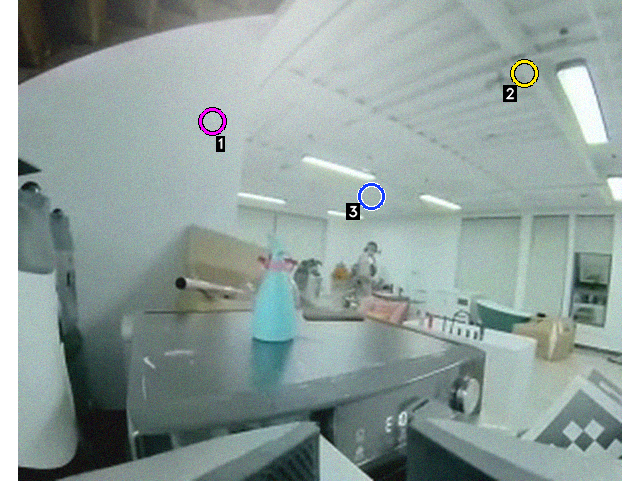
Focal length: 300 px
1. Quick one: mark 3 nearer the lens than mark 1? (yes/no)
no
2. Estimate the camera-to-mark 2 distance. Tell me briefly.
Somewhere near 1.7 m.
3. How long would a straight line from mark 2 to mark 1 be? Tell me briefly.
My estimate is 2.1 m.
